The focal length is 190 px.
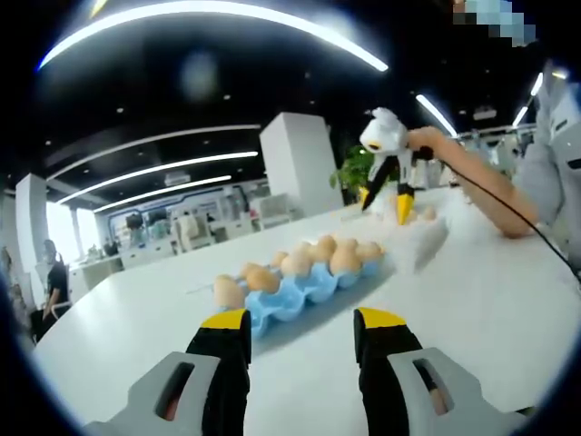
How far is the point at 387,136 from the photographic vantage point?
0.29 m

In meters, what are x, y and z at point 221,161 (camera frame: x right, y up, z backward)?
(-2.001, 1.562, -4.558)

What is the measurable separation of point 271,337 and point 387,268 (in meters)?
0.19

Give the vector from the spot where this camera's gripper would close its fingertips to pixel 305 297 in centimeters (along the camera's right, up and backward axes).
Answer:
(1.0, -3.4, -8.1)

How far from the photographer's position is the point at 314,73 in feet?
8.24

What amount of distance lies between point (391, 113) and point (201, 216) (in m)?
2.25

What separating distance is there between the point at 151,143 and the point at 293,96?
2.93 metres

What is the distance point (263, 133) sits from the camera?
380.9 centimetres

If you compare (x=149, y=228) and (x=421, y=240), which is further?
(x=149, y=228)

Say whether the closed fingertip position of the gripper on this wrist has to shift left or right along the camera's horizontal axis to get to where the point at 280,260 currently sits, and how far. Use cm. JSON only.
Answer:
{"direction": "left", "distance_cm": 2.4}

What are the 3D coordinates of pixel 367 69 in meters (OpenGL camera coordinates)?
(1.193, 2.647, -2.443)

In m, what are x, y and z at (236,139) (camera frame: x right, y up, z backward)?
(-1.439, 1.907, -4.050)

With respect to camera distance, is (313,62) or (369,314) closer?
(369,314)

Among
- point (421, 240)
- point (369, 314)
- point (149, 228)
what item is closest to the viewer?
point (369, 314)

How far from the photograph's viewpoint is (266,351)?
0.16 meters

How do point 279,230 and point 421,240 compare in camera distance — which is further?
point 279,230

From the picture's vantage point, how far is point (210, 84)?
217.3 cm

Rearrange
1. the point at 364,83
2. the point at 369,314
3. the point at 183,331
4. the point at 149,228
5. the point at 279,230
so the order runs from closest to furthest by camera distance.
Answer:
the point at 369,314, the point at 183,331, the point at 279,230, the point at 364,83, the point at 149,228

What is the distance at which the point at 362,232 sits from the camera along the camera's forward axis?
1.427 feet

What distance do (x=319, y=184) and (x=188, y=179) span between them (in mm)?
3246

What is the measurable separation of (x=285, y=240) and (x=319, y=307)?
47.7cm

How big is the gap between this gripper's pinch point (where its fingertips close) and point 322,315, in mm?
101

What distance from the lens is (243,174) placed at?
16.049 feet

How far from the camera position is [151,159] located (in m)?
3.21

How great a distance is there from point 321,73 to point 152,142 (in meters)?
3.36

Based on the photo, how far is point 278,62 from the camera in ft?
7.00

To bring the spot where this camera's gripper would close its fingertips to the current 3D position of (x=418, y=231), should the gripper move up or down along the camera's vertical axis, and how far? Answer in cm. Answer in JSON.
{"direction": "up", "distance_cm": 3.3}
